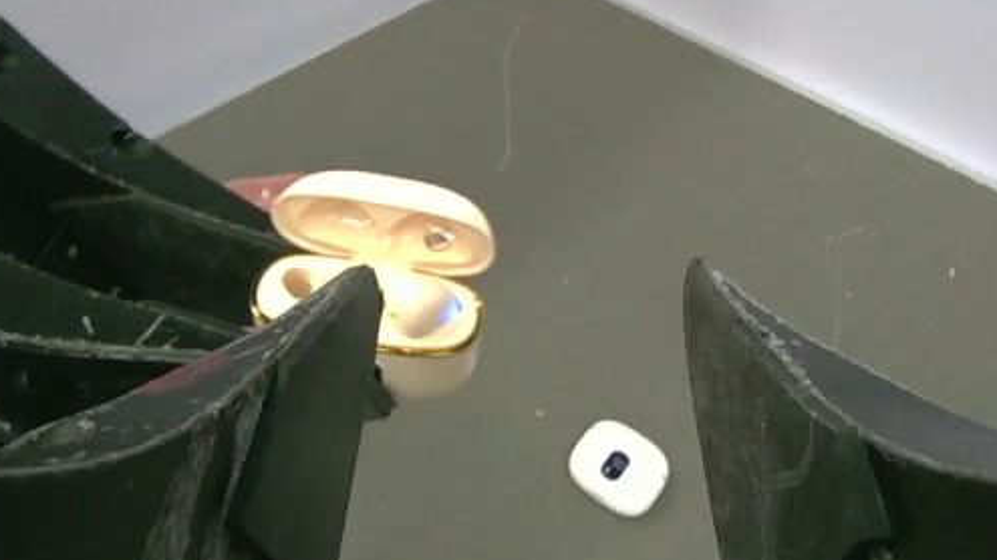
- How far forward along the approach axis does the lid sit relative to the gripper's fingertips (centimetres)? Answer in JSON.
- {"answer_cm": 3.2}
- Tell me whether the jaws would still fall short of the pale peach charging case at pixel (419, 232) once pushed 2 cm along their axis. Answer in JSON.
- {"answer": true}
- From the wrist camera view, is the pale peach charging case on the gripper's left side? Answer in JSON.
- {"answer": true}
